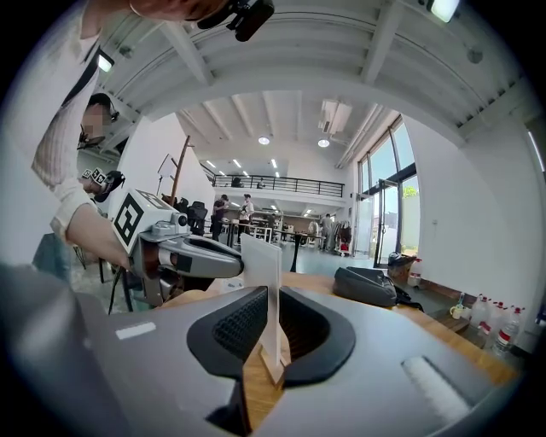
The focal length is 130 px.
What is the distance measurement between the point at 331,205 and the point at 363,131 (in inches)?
142.31

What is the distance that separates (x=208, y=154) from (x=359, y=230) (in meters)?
8.12

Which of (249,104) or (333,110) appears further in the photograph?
(249,104)

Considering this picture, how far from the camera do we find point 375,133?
3.14m

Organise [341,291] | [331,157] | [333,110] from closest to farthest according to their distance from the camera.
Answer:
[341,291], [333,110], [331,157]

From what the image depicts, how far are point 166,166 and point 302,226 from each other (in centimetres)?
562.1

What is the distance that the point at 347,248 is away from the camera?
4844mm

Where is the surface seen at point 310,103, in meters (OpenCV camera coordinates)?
(1.266, -4.142, 3.574)

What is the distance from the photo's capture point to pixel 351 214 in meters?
5.14

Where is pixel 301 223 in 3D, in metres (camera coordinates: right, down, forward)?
(1.323, 0.153, 6.199)

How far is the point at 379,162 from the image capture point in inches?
143.10

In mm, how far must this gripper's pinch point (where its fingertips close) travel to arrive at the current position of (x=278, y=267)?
16

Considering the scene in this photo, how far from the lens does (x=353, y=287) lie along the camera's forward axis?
50.3 cm

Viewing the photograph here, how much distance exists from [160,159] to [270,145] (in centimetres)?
508.8

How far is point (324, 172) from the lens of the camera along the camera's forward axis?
6.15m

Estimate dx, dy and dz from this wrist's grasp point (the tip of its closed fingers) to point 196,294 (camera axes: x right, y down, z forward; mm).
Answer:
(-288, 227, 299)

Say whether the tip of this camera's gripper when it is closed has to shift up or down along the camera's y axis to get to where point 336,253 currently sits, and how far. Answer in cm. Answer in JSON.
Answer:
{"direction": "down", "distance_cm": 136.0}

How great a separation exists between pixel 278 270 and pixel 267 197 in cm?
640.8

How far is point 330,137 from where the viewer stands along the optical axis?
186.24 inches

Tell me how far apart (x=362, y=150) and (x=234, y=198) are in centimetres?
634.8

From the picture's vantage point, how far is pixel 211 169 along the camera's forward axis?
6547 millimetres

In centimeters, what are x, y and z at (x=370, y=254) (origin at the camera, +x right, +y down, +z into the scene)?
(349.0, 125.9, 396.2)

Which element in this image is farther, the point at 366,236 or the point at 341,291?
the point at 366,236

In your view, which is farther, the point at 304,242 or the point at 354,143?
the point at 304,242

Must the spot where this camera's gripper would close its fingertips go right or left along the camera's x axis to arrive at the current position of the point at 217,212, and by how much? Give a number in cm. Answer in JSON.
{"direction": "left", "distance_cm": 157.5}

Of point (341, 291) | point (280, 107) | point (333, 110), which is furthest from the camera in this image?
point (280, 107)

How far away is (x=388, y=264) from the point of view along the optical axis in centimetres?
232.7
